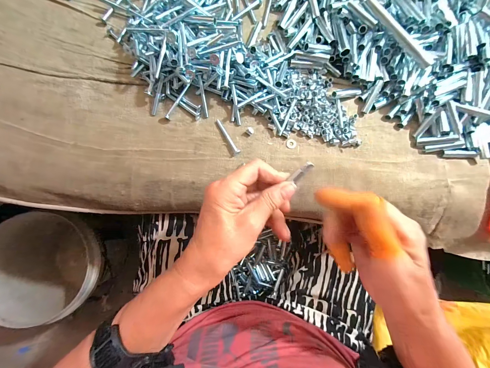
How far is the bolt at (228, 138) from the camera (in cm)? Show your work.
Endpoints: (215, 121), (237, 154)
Physical size ≈ 5.5 cm
Size in the image = sqrt((237 - 215)^2 + (154 - 121)^2) = 40 px
Focal length ≈ 220 px
Distance from the camera = focal length * physical size / size in the image = 220 * 5.5 / 40 = 30.2 cm
